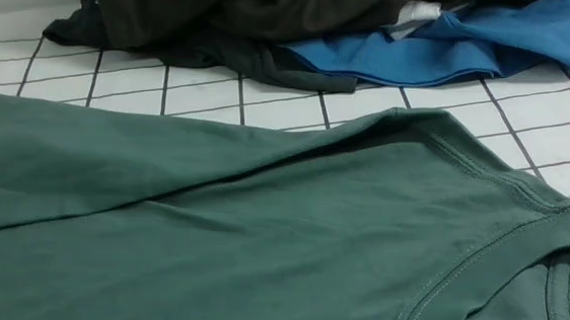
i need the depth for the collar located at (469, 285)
Somewhere near 38.2 cm.
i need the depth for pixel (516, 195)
Somewhere near 44.0 cm.
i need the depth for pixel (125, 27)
Somewhere near 64.3 cm.
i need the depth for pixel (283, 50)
Somewhere near 60.6 cm.
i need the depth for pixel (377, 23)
Somewhere near 60.6 cm.
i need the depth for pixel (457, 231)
Somewhere near 42.2 cm.
